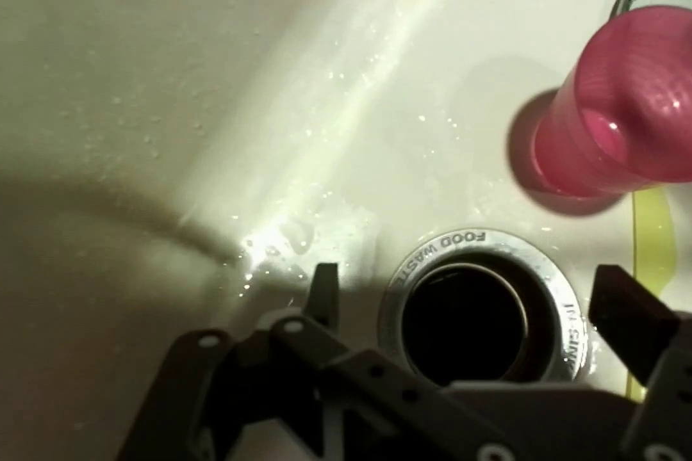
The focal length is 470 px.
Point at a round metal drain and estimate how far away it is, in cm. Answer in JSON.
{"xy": [481, 322], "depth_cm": 25.9}
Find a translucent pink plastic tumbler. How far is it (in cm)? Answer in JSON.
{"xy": [649, 122], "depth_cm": 25.2}
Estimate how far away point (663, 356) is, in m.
0.10
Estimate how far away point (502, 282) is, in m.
0.26
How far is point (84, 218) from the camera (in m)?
0.26
